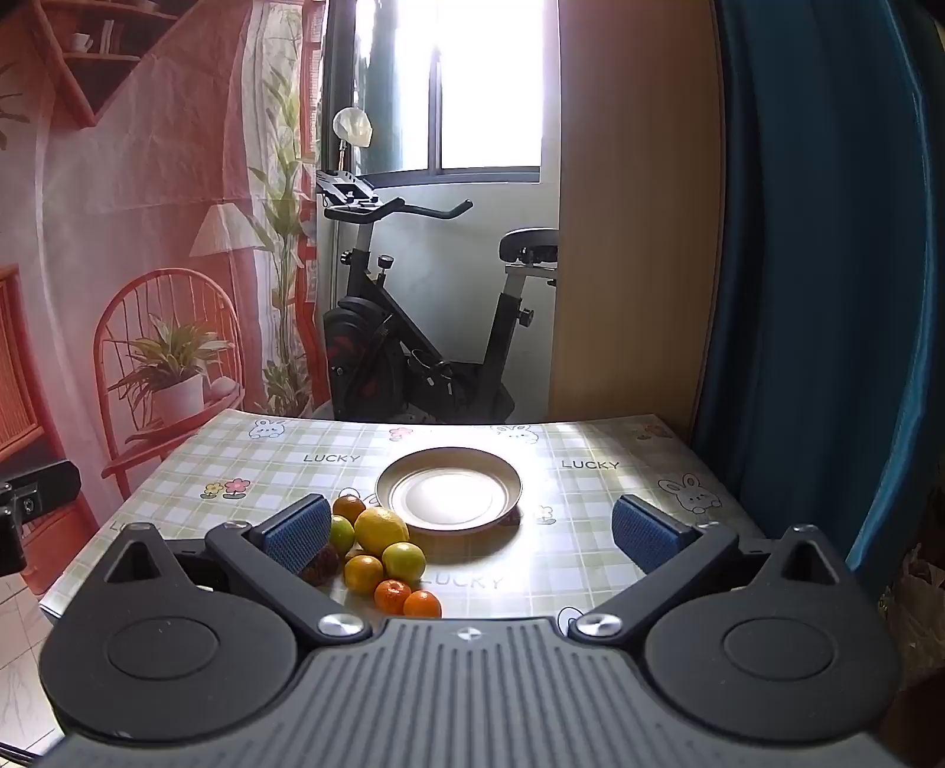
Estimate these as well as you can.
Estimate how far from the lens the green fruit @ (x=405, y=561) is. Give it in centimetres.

41.4

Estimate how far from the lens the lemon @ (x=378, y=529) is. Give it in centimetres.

44.8

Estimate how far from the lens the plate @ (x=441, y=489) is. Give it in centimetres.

58.3

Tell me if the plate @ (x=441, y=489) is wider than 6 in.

Yes

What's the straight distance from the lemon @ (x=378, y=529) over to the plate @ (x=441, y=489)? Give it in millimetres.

148

